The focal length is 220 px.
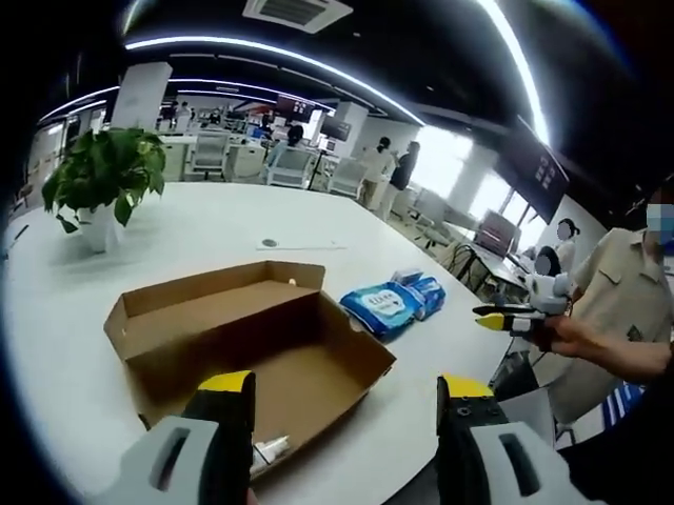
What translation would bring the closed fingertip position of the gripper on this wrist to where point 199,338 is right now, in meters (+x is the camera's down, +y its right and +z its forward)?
(0.020, -0.159, 0.073)

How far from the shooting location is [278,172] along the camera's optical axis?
2300mm

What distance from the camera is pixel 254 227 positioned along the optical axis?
2.007ft

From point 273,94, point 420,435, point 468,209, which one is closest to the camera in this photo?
point 420,435

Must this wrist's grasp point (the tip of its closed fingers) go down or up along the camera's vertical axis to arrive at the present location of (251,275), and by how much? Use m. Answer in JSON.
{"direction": "up", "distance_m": 0.049}

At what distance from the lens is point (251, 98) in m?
4.241

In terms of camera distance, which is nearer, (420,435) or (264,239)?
(420,435)

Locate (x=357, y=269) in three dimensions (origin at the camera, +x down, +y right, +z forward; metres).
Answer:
(-0.012, 0.030, 0.616)

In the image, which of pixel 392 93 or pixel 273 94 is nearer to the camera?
pixel 392 93

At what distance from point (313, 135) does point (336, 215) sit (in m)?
3.676

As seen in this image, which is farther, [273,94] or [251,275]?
[273,94]

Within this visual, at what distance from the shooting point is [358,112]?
179.87 inches

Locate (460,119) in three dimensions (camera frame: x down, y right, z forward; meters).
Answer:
(-2.870, 2.110, 2.958)

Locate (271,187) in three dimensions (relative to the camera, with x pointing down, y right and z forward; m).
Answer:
(-0.430, -0.376, 0.999)

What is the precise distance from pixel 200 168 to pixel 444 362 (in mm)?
3243

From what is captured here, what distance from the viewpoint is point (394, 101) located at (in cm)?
346.8

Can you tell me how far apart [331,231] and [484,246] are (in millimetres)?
844

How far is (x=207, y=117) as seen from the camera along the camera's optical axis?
3.928m

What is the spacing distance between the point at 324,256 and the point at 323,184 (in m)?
2.902

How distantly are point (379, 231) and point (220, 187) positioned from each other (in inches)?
29.11

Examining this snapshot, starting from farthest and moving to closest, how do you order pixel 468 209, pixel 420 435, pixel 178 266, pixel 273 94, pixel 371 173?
pixel 273 94 → pixel 468 209 → pixel 371 173 → pixel 178 266 → pixel 420 435

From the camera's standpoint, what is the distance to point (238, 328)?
0.241 metres

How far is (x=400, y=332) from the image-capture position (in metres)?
0.456

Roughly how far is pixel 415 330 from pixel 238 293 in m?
0.379

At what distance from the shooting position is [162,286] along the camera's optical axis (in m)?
0.260

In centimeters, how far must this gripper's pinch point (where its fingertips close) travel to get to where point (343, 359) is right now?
22.2

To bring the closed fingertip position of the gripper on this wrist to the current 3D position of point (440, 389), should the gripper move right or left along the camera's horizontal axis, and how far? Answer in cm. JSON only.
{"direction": "right", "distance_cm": 5.1}
